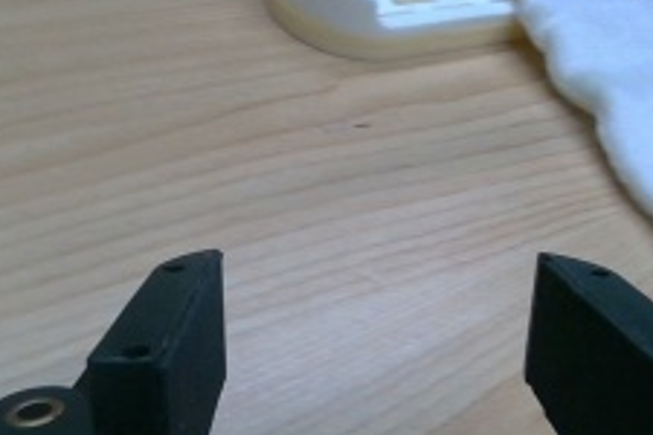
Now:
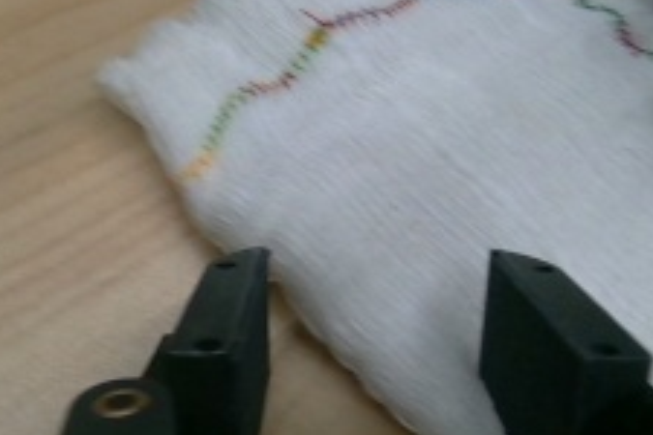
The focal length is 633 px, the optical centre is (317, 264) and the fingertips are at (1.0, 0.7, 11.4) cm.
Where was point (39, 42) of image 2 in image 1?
[402, 116]
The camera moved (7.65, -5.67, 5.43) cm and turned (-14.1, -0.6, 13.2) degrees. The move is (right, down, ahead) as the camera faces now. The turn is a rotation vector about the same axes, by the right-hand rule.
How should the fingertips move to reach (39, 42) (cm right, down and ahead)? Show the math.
Same point in image 1: (402, 116)
Lens distortion: small
Corrected for the turn = (402, 116) rotated by (14.1, 0.6, -13.2) degrees = (359, -80)
Disparity in x = 359 - 39 = 320 px
Pixels from centre = 359 - 317 = 42 px
Depth = (focal length × move right - pixels from centre × move ahead) / disparity = (633 × 7.65 - 42 × 5.43) / 320 = (4842.45 - 228.06) / 320 = 4614.39 / 320 = 14.4 cm
Right of the camera = (x - centre x) × depth / focal length = (39 - 317) × 14.4 / 633 = -6.3 cm
Down from the camera = (y - centre y) × depth / focal length = (42 - 264) × 14.4 / 633 = -5.1 cm
Offset = (right, down, depth) - fingertips = (-6.3, -5.1, 14.4) - (1.0, 0.7, 11.4) = (-7.3, -5.8, 3.0) cm
Between the fingers? no
